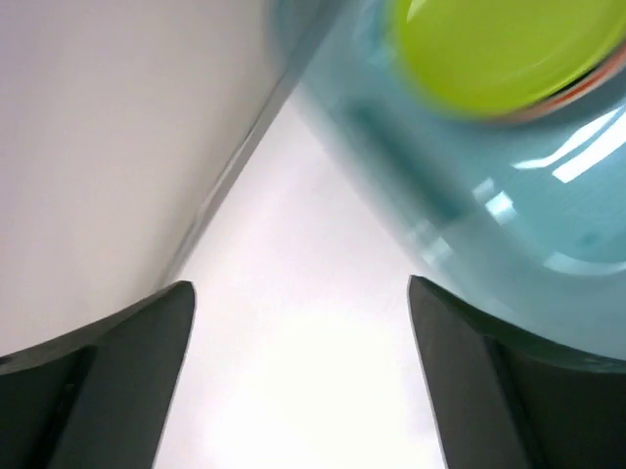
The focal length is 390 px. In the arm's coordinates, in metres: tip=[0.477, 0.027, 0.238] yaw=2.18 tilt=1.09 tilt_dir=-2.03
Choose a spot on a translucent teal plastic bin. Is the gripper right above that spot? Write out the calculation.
Translucent teal plastic bin: at (469, 225)
Where the gripper would land: (487, 263)
Gap right in the image: about -0.013 m
Gap up in the image: about 0.030 m
Image right, in the arm's axes = (cos(yaw), sin(yaw)) = (cos(2.18), sin(2.18)) = (-0.572, 0.820)
Image up, in the arm's axes = (-sin(yaw), cos(yaw)) = (-0.820, -0.572)
Move = gap right * image right + gap up * image up = -0.013 * (-0.572, 0.820) + 0.030 * (-0.820, -0.572) = (-0.017, -0.028) m
Goal = tip + move = (0.477, 0.027) + (-0.017, -0.028) = (0.460, -0.001) m
Length of the move = sqrt((-0.017)^2 + (-0.028)^2) = 0.033 m
Lined up (within 0.02 m)? 0.033 >= 0.02, so no
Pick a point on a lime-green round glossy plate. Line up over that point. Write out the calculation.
Lime-green round glossy plate: at (499, 44)
Where the gripper would land: (487, 263)
Gap right in the image: about 0.018 m
Gap up in the image: about 0.156 m
Image right, in the arm's axes = (cos(yaw), sin(yaw)) = (cos(2.18), sin(2.18)) = (-0.572, 0.820)
Image up, in the arm's axes = (-sin(yaw), cos(yaw)) = (-0.820, -0.572)
Move = gap right * image right + gap up * image up = 0.018 * (-0.572, 0.820) + 0.156 * (-0.820, -0.572) = (-0.138, -0.074) m
Goal = tip + move = (0.477, 0.027) + (-0.138, -0.074) = (0.339, -0.047) m
Length of the move = sqrt((-0.138)^2 + (-0.074)^2) = 0.157 m
Already lined up (within 0.02 m)? 0.157 >= 0.02, so no
